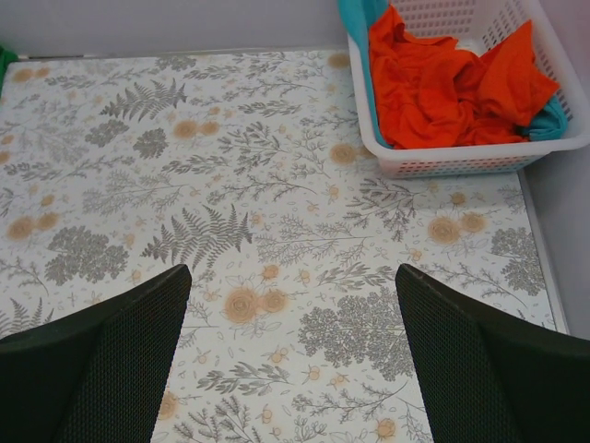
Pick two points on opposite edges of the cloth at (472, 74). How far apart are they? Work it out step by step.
Real span ≈ 20.1 cm
Endpoints: (373, 79), (537, 71)
Apparent span = √((537 − 373)² + (79 − 71)²) = 164 px
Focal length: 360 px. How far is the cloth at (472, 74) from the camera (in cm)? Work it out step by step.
Depth = focal length × real span ÷ apparent span = 360 × 20.1 ÷ 164 = 44.1 cm
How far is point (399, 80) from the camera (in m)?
0.517
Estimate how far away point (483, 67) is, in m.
0.467
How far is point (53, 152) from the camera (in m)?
0.599
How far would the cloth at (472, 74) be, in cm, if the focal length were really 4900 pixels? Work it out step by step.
Depth = focal length × real span ÷ apparent span = 4900 × 20.1 ÷ 164 = 600.5 cm
